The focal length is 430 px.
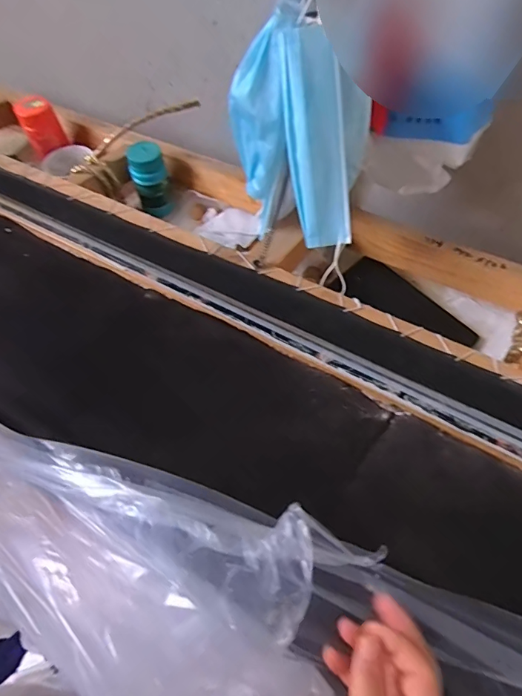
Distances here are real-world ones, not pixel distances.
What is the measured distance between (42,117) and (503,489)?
710 millimetres

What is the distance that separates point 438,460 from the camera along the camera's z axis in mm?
407

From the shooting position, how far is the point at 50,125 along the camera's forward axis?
60.4 centimetres

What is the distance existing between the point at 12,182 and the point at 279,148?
0.358m

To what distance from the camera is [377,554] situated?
357mm

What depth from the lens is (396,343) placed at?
41.9 cm

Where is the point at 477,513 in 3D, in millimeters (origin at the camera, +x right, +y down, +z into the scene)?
(189, 145, 381)

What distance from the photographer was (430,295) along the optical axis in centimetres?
52.0

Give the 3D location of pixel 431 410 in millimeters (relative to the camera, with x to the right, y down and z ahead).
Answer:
(167, 61, 426)

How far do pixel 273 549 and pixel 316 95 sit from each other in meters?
0.368

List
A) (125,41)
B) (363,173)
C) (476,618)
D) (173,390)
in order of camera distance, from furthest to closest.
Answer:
1. (125,41)
2. (173,390)
3. (363,173)
4. (476,618)

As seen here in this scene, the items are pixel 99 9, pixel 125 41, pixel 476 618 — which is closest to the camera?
pixel 476 618

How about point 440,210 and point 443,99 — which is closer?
point 443,99

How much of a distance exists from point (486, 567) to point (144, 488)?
303mm

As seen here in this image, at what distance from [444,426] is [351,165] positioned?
0.876 feet

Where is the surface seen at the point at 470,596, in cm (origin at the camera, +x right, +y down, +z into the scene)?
(17.1, 20.3, 35.8)

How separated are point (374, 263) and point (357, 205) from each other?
7.4 cm

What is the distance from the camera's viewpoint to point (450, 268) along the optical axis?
0.477 meters

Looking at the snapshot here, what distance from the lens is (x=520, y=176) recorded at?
0.523m

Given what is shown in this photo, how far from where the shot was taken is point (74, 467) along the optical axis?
0.428 metres

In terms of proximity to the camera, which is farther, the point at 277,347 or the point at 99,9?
the point at 99,9

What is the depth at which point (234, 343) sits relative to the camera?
0.534 meters

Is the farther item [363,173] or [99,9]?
[99,9]
